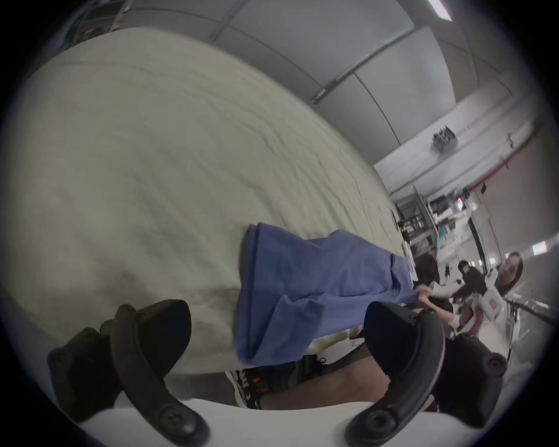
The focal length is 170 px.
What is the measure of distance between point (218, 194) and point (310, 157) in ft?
0.805

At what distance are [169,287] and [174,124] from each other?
0.198 m

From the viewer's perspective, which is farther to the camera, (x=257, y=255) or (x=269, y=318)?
(x=257, y=255)

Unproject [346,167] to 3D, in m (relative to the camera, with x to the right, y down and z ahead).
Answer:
(0.209, -0.180, 0.476)

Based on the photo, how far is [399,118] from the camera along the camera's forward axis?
4.099 feet

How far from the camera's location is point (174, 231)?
4.83 inches

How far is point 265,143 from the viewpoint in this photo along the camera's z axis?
25.8 centimetres

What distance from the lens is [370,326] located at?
0.075 metres

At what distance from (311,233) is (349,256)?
3.07 inches

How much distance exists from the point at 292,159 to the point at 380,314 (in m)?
0.273

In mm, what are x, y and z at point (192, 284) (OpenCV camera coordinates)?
(-69, 48, 115)

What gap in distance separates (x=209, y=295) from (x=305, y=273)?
10.6 centimetres

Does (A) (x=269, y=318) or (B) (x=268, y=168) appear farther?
(B) (x=268, y=168)

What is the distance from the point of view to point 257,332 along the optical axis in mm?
123

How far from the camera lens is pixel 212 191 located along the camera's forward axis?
162mm

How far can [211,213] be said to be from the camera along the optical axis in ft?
0.496

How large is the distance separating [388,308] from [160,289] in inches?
5.88

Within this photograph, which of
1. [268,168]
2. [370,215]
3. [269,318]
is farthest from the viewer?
[370,215]

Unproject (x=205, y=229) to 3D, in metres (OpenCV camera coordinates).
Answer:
(-0.068, 0.004, 0.141)

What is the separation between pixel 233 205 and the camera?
0.171 metres

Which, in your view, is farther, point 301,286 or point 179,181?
point 301,286

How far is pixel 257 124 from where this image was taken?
0.275 metres

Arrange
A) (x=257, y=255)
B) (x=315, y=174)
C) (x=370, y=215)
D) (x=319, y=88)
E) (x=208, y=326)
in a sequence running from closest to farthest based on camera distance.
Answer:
(x=208, y=326)
(x=257, y=255)
(x=315, y=174)
(x=370, y=215)
(x=319, y=88)
